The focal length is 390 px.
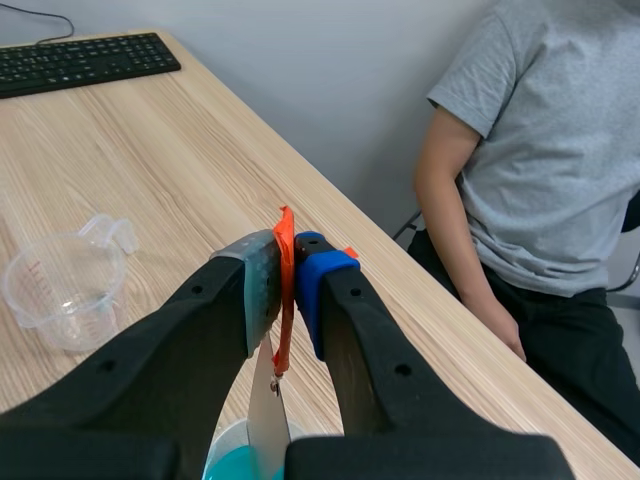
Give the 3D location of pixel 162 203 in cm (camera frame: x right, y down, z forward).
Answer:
(-21.6, -4.6, 51.6)

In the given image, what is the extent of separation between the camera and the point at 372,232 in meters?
0.560

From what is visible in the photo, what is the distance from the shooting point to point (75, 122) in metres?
0.578

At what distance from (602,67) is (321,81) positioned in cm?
52.7

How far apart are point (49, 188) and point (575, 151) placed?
0.813 m

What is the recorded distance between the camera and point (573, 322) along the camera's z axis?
2.337 feet

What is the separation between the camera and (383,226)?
48.02 inches

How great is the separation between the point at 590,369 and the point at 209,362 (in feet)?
2.542

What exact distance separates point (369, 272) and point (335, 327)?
42.7cm

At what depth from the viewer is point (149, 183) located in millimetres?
533

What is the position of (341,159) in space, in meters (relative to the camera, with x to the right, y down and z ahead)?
(0.041, -0.206, 1.031)

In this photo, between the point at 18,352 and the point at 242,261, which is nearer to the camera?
the point at 242,261

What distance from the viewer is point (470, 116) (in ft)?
2.364

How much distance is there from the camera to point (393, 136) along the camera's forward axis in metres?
0.976

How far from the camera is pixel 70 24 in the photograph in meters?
0.788

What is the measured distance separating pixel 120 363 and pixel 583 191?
0.810 metres

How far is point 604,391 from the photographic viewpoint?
643 millimetres

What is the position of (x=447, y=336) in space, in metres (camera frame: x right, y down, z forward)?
(0.148, 0.120, 0.476)

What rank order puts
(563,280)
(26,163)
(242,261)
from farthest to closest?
(563,280)
(26,163)
(242,261)

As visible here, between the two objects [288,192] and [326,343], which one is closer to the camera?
[326,343]

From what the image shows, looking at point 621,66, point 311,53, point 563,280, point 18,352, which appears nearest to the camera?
point 18,352

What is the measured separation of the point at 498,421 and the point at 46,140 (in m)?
0.681
